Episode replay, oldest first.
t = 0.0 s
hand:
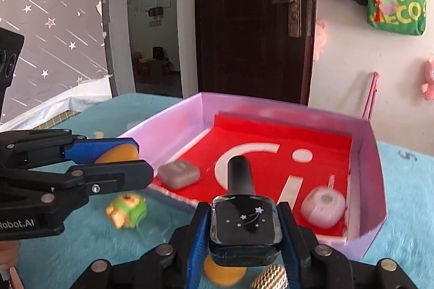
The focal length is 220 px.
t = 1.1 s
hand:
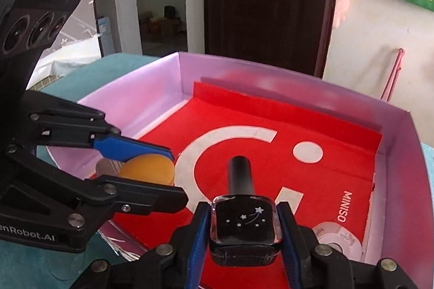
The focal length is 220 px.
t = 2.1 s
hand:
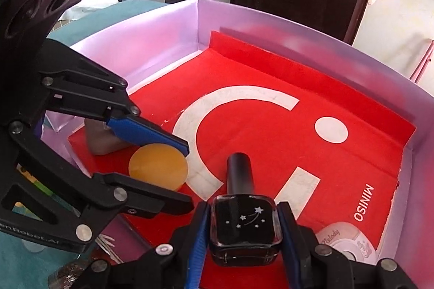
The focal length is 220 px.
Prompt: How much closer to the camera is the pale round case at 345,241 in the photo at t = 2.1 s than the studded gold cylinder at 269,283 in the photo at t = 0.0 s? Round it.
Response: 5 cm.

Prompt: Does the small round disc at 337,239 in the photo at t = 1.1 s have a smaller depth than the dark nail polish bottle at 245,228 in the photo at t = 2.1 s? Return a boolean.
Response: False

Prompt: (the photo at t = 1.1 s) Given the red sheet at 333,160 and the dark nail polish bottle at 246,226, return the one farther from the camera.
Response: The red sheet.

